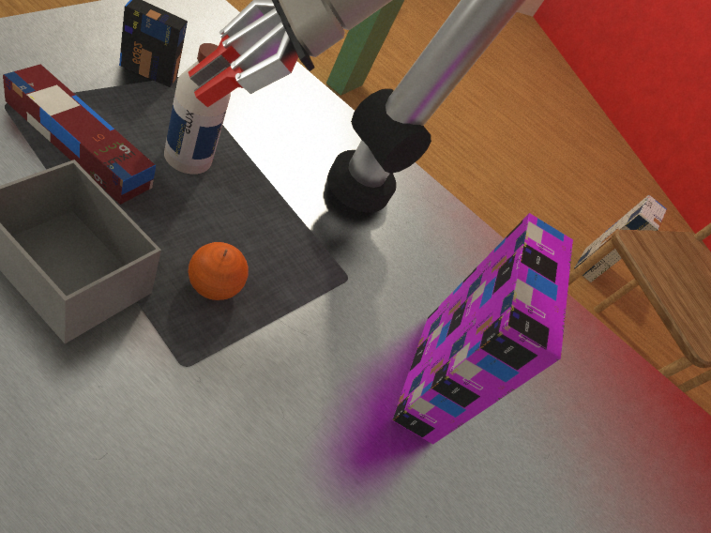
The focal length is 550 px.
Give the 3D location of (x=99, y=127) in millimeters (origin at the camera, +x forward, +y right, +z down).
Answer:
(635, -299, -163)

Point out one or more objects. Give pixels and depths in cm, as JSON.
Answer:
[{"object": "bin", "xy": [66, 247], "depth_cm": 57.3}, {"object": "box", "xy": [152, 41], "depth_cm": 73.2}]

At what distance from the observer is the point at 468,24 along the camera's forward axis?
2.020 feet

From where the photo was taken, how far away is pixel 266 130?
0.814 meters

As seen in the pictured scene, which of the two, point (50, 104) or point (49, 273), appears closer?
point (49, 273)

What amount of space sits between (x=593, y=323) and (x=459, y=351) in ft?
1.394

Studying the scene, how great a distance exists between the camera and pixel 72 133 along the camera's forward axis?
614 mm

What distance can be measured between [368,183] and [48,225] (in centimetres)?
40.3

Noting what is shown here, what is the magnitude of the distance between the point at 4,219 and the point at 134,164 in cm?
14.8

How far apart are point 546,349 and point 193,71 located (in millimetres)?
393

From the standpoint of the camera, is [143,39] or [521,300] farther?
[143,39]

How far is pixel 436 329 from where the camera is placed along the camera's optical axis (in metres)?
0.649

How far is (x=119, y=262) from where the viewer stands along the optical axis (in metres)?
0.587

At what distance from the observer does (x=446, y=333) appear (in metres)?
0.601

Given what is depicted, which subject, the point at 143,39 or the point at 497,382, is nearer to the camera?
the point at 497,382

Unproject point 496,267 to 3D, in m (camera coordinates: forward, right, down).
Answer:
(0.566, 0.146, 0.001)

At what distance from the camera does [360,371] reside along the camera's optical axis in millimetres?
635

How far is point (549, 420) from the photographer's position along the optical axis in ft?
2.312
